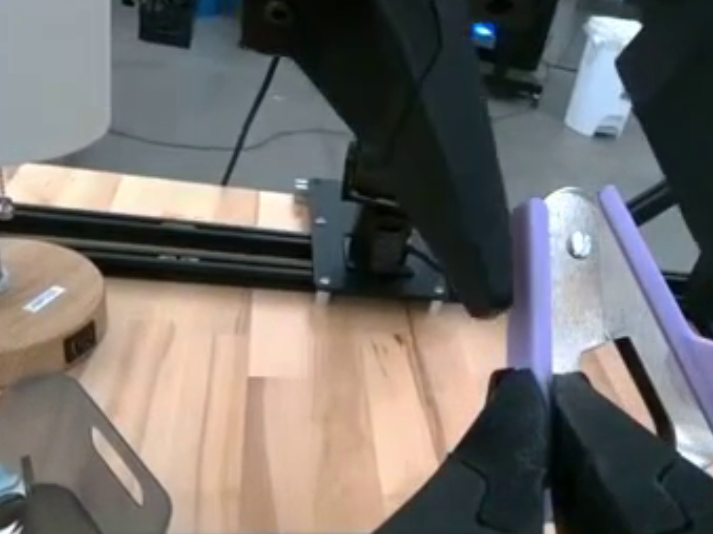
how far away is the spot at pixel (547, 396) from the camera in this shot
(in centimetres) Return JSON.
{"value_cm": 9.3}
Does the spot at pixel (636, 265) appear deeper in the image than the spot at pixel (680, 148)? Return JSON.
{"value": false}
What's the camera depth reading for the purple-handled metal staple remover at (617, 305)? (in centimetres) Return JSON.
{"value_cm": 11.5}
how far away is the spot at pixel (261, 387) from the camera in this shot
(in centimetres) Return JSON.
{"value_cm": 54.0}
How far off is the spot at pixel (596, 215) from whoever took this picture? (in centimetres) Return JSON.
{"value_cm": 11.7}
